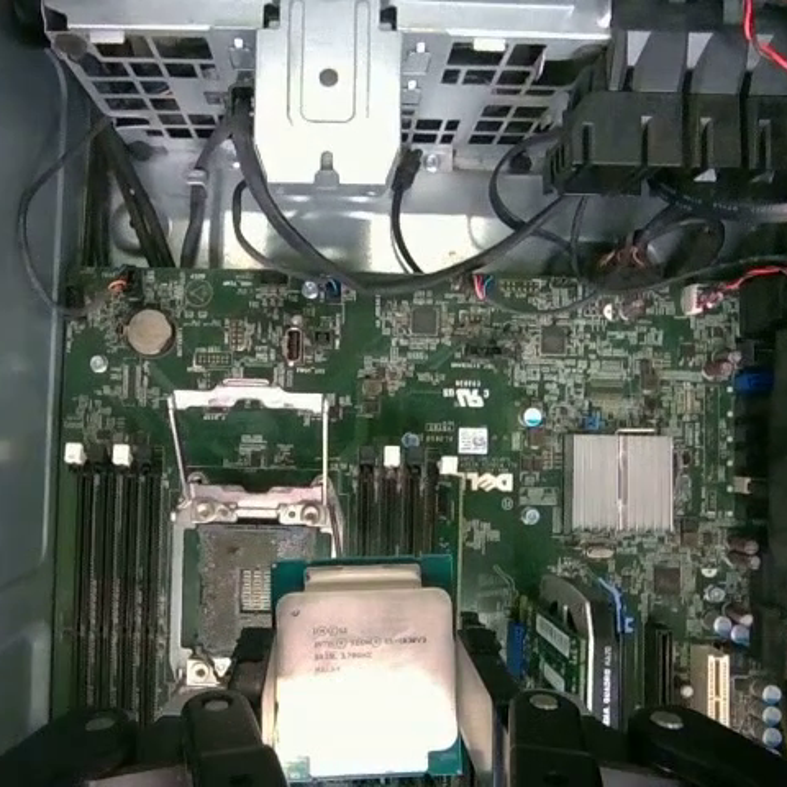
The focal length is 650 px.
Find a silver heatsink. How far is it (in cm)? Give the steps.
Position in the image: (618, 474)
Edges: (566, 483), (673, 483)
Apparent size = 673 - 566 = 107 px
Physical size ≈ 4.6 cm
Distance = focal length × physical size / apparent size = 650 × 4.6 / 107 = 27.9 cm
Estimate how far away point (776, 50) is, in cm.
21.3
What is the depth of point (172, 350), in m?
0.293
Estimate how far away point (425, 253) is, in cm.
30.7
